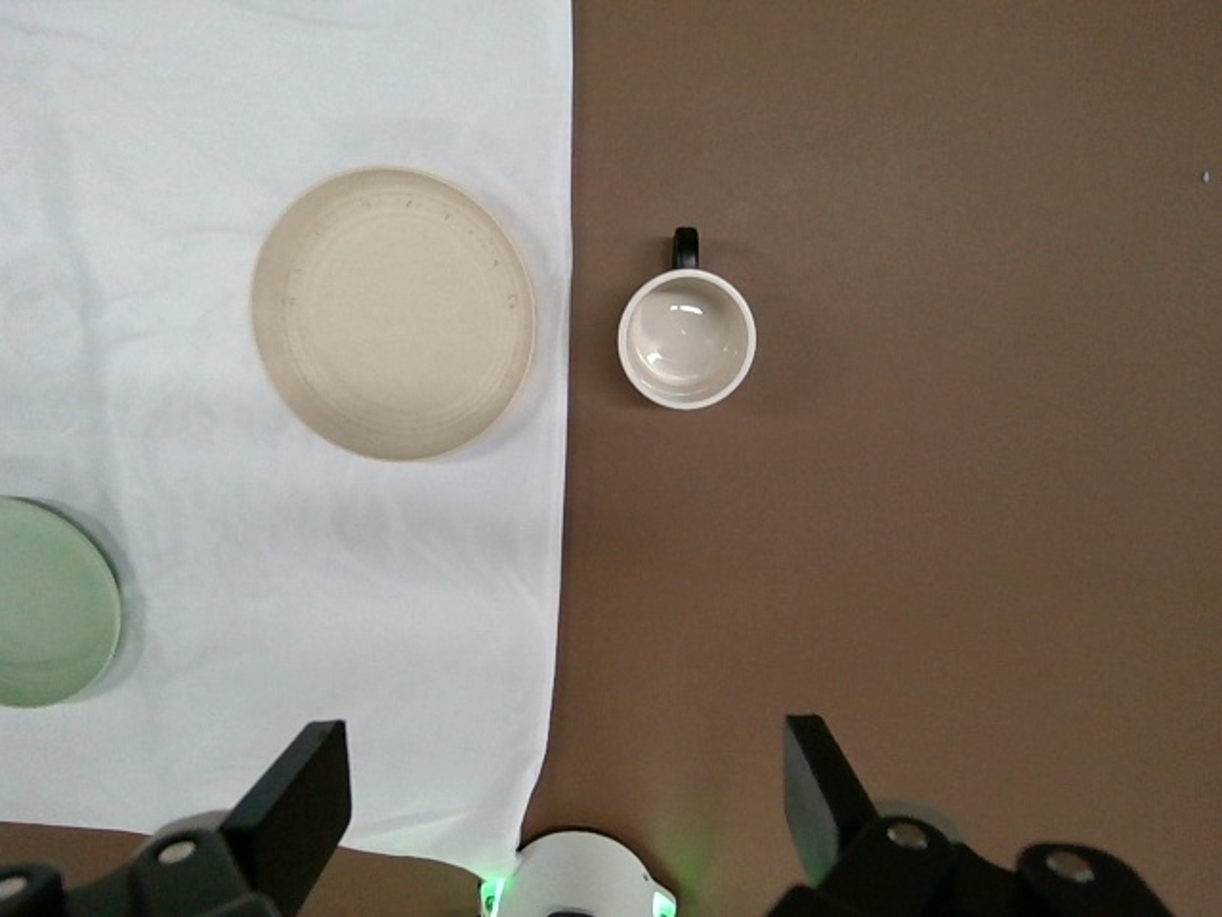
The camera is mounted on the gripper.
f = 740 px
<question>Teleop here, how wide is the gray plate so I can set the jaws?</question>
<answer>23 centimetres</answer>
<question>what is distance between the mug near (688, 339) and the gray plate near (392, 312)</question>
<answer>24 centimetres</answer>
